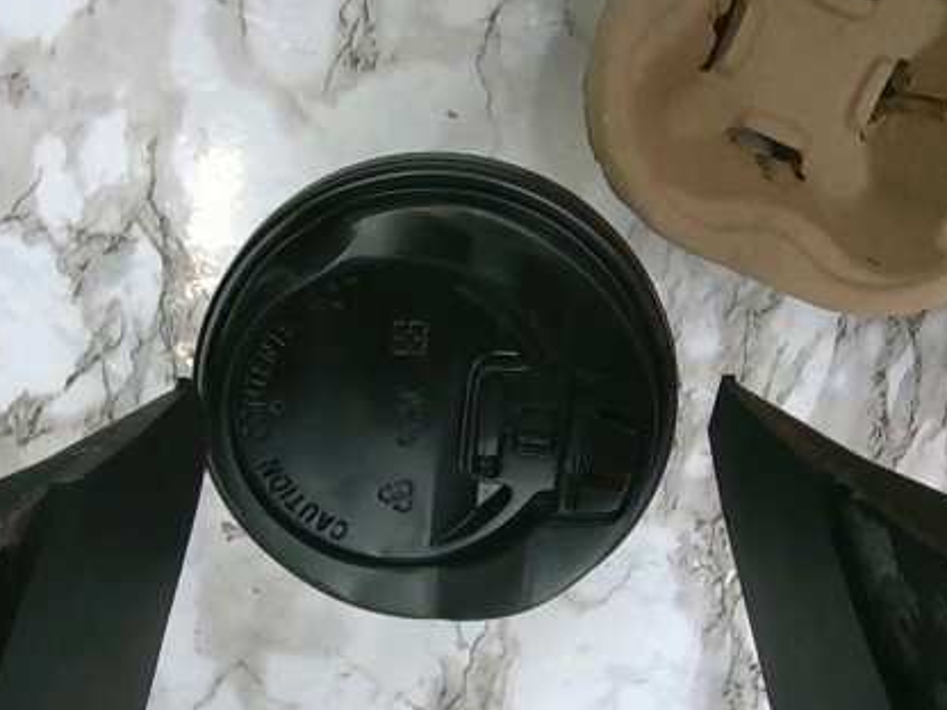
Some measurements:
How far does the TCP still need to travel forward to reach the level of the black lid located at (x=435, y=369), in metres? 0.009 m
